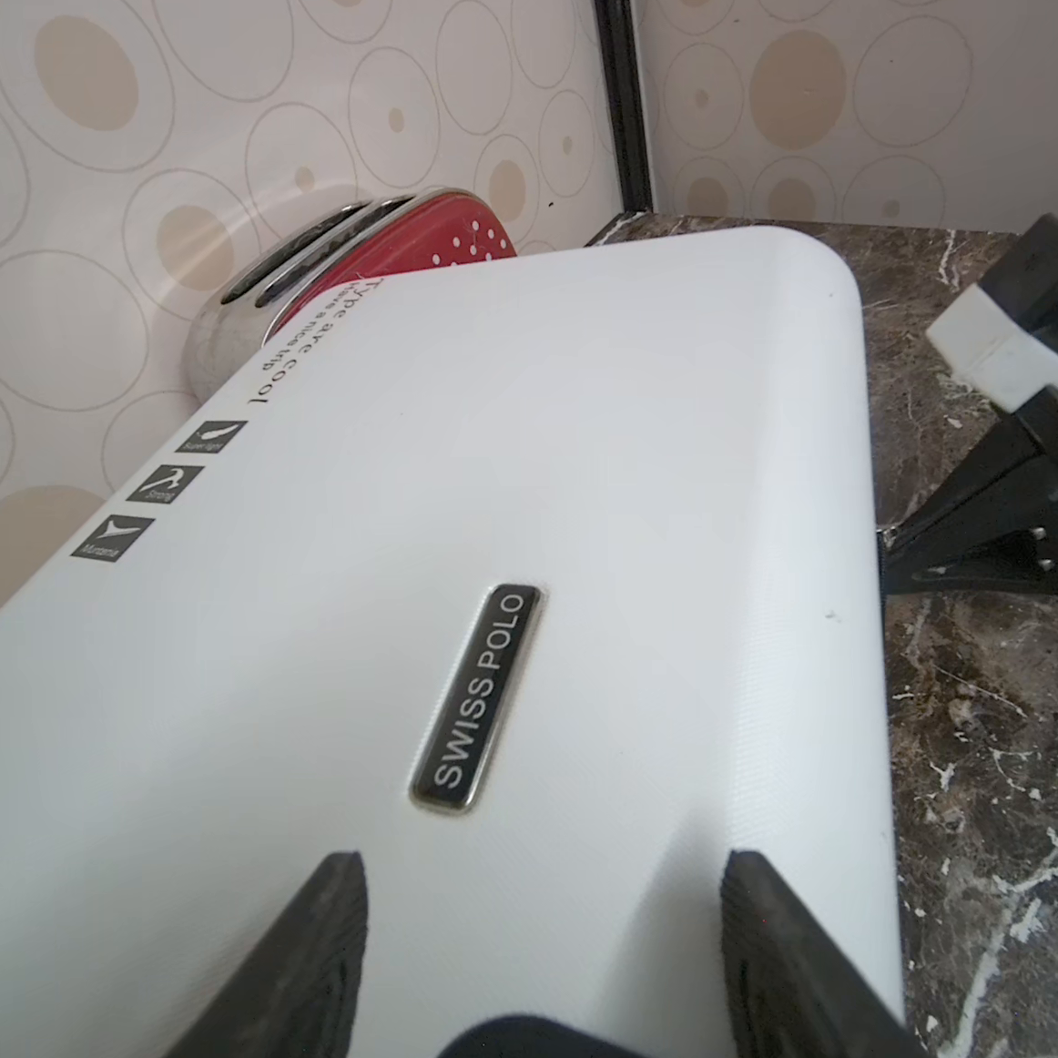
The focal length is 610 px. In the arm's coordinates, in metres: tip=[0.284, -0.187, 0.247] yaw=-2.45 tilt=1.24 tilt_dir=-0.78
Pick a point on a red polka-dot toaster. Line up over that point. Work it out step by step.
Red polka-dot toaster: at (425, 230)
Where the gripper would land: (566, 904)
Offset right in the picture ≈ -0.102 m
Offset up in the picture ≈ 0.429 m
Picture right, in the arm's axes = (cos(yaw), sin(yaw)) = (cos(-2.45), sin(-2.45)) = (-0.770, -0.638)
Picture up, in the arm's axes = (-sin(yaw), cos(yaw)) = (0.638, -0.770)
Move = offset right · picture right + offset up · picture up = -0.102 · (-0.770, -0.638) + 0.429 · (0.638, -0.770) = (0.352, -0.265) m
Target = tip + move = (0.284, -0.187) + (0.352, -0.265) = (0.636, -0.452) m
Distance to move = √(0.352² + (-0.265)²) = 0.441 m
Lined up before moving (within 0.02 m)? 0.441 ≥ 0.02, so no
